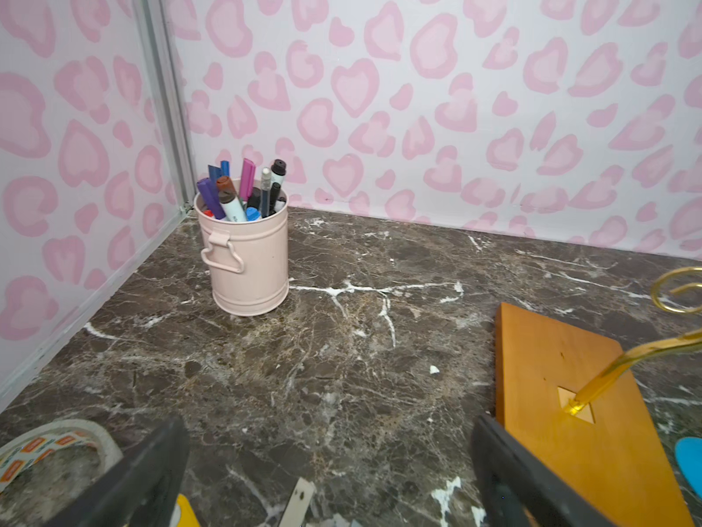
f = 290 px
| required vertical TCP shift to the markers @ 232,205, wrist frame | 1.4 centimeters up |
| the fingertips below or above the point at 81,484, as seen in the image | Above |
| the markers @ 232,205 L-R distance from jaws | 8.3 centimeters left |
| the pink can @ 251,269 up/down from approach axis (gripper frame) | 5.2 centimeters down |
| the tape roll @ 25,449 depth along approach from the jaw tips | 6.7 centimeters |
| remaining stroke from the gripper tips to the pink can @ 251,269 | 20.1 centimeters |
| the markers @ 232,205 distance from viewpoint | 25.6 centimeters |
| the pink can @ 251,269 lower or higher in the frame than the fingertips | Higher |
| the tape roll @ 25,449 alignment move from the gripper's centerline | 21.3 centimeters left; 11.5 centimeters down |
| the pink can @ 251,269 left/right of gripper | Left |
